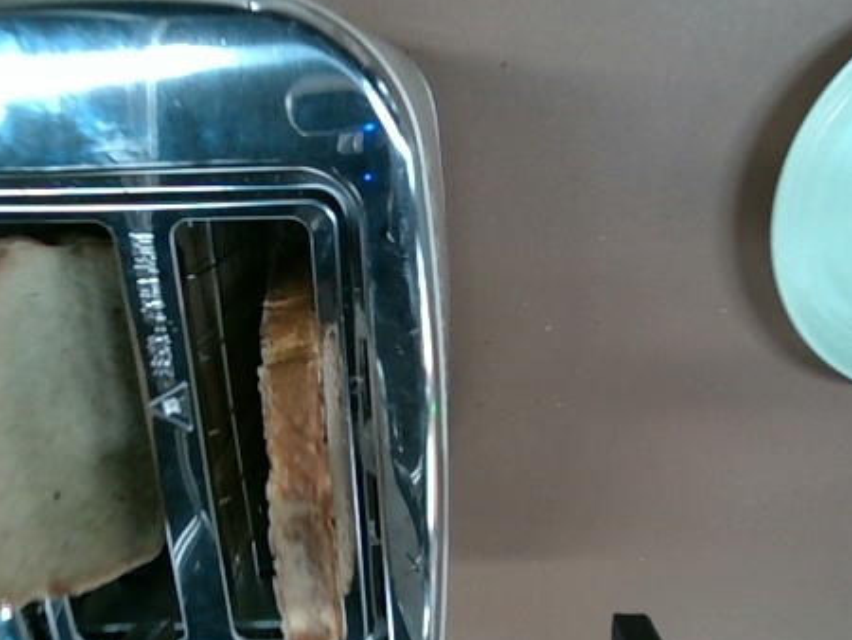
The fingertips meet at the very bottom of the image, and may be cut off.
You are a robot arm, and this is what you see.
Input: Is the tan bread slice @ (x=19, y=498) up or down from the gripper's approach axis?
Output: up
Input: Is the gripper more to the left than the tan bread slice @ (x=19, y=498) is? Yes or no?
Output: no
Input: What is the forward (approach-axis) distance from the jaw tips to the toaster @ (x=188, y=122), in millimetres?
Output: about 26mm
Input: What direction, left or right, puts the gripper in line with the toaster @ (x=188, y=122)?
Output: left
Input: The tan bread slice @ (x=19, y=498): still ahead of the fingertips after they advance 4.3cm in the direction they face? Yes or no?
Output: no
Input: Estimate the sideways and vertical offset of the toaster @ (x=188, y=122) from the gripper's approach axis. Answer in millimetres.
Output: left by 53mm and up by 118mm
